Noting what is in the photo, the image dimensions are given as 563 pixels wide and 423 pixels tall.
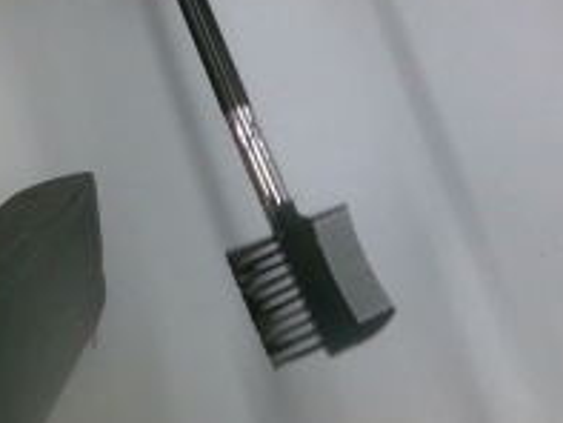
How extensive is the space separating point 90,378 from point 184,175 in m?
0.069

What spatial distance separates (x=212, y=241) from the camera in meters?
0.198

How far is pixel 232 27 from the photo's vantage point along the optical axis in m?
0.209

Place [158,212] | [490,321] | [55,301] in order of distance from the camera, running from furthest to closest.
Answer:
[158,212] > [490,321] > [55,301]

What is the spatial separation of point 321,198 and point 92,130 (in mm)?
81

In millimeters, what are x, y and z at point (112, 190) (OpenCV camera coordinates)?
(-55, -7, 205)

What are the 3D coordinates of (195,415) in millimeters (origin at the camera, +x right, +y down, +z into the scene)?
(-25, 60, 189)

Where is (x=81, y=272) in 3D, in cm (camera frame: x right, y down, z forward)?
(-2.8, 0.9, 9.0)

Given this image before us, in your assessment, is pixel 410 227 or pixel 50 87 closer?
pixel 410 227

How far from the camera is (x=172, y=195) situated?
202mm

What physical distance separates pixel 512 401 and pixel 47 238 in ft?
0.476

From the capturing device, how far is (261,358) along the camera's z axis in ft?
0.622

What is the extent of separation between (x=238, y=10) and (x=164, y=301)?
100 mm

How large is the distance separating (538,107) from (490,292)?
0.060 meters

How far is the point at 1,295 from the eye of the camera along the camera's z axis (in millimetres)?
69

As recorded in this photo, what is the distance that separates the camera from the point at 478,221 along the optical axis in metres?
0.186

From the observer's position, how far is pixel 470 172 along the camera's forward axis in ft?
0.621

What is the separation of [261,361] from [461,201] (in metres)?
0.077

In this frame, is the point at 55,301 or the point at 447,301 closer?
the point at 55,301

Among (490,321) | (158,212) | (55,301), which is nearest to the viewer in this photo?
(55,301)

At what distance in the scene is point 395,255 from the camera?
0.188 meters

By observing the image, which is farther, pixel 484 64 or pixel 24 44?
pixel 24 44

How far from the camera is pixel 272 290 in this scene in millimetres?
117
